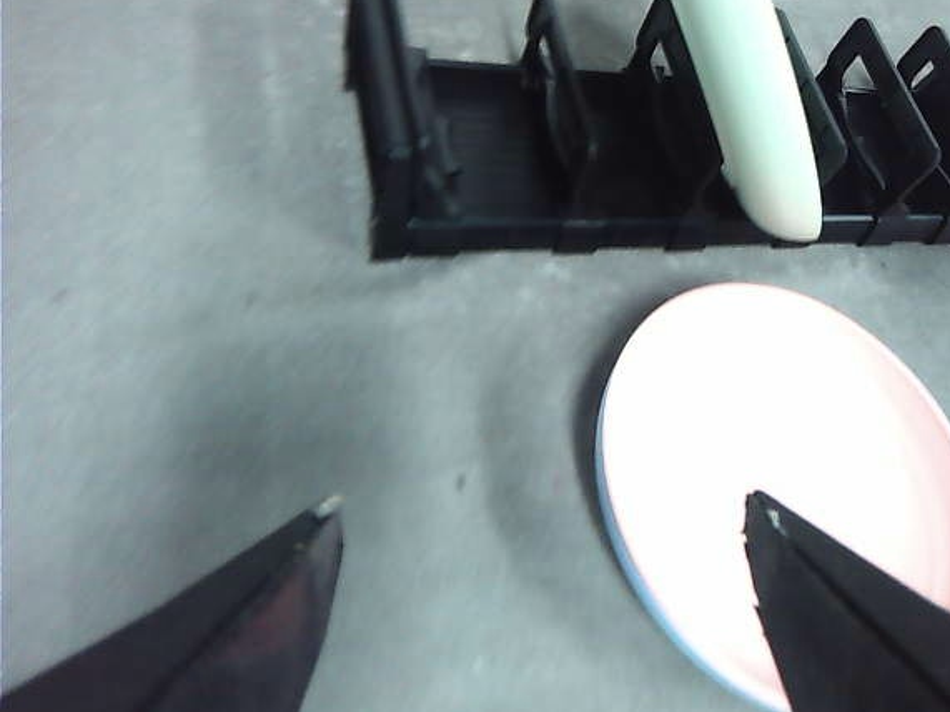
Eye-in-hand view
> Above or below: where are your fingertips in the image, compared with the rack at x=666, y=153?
In the image, the fingertips are below the rack at x=666, y=153.
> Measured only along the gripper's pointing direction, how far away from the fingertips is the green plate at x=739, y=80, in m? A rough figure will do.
The green plate at x=739, y=80: 0.20 metres.
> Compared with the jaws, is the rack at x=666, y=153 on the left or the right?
Pretty sure it's right.
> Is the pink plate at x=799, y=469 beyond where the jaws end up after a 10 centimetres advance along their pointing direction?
Yes
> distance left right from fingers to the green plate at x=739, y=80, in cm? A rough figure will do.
Looks like 7 centimetres right.
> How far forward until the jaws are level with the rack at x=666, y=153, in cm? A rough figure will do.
Approximately 31 centimetres.
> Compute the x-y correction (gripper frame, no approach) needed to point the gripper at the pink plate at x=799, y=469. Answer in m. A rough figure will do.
Shift 0.13 metres right and 0.12 metres down.
